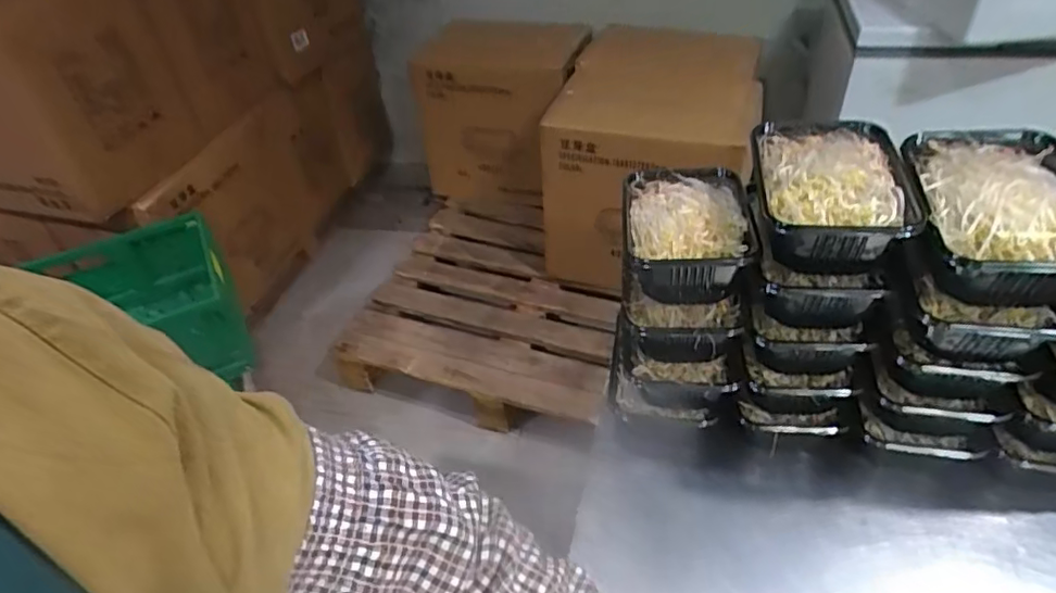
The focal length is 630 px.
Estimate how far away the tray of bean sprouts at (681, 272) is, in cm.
62.8
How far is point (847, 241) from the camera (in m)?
0.54
